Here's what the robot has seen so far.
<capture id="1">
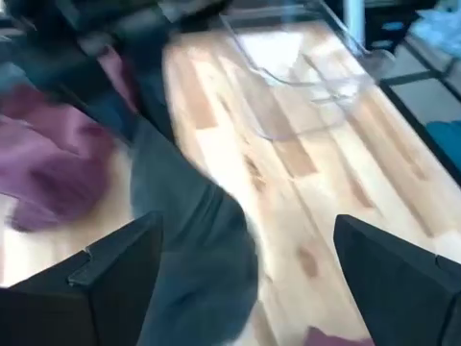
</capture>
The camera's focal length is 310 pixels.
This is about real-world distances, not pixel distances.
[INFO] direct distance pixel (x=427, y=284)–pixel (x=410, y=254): 1.1 cm
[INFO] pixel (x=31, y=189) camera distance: 28.5 cm
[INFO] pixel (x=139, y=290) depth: 8.4 cm
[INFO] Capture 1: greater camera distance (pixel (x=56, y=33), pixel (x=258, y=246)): Pixel (x=258, y=246)
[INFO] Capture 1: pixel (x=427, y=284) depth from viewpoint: 6.5 cm
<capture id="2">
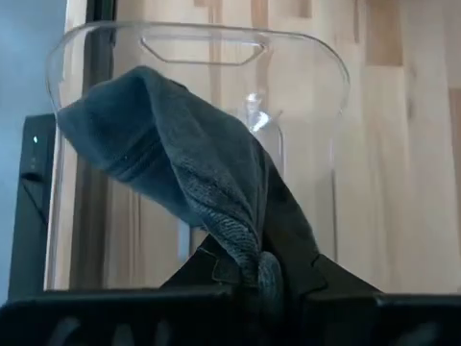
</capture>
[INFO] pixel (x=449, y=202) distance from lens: 29.3 cm
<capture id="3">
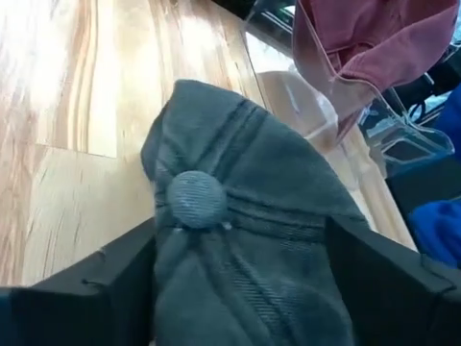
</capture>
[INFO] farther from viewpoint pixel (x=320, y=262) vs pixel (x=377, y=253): Pixel (x=320, y=262)
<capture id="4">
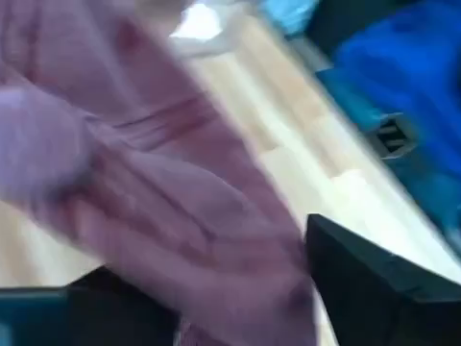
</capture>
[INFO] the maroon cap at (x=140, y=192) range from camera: 9.5 cm
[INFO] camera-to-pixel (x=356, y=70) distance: 60.5 cm
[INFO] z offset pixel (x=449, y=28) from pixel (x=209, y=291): 42.9 cm
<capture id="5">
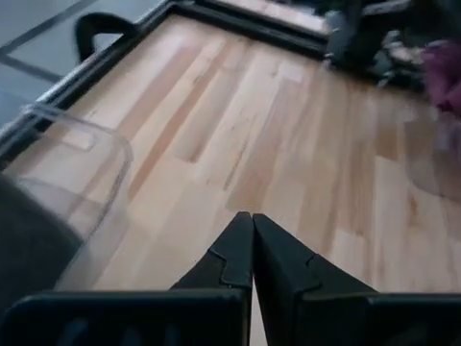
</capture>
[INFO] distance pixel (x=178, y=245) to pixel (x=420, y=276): 26.7 cm
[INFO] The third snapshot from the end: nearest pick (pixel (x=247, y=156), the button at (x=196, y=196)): The button at (x=196, y=196)
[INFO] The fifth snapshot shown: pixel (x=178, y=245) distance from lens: 31.7 cm
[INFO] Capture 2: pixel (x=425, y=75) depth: 30.7 cm
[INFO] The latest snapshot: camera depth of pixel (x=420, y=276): 34.1 cm
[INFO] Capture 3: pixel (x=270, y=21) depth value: 43.5 cm
